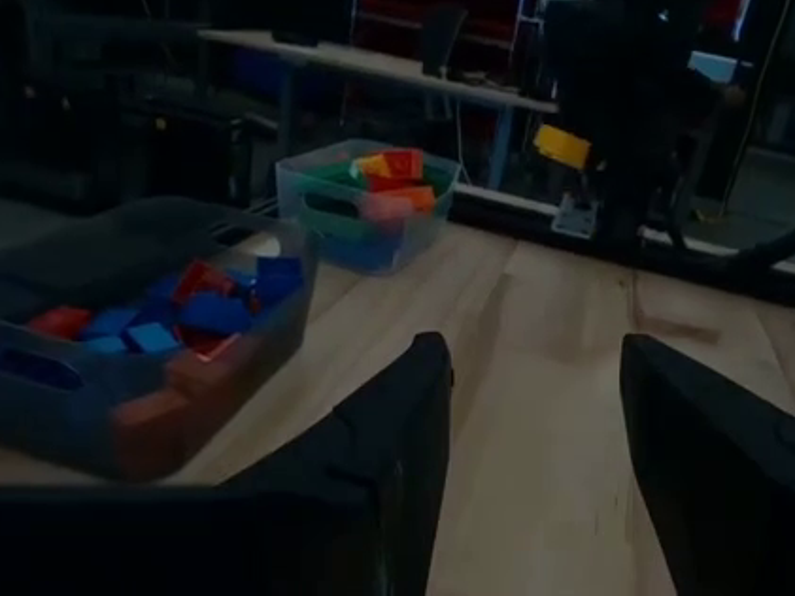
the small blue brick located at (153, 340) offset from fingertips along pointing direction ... 22.3 cm.
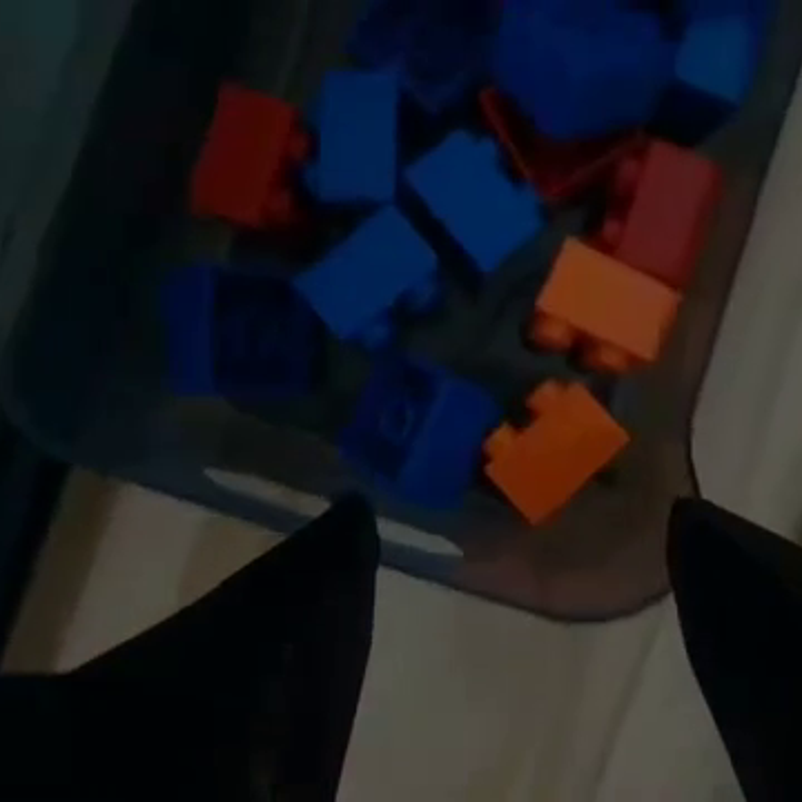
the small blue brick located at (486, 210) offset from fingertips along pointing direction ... 8.1 cm.
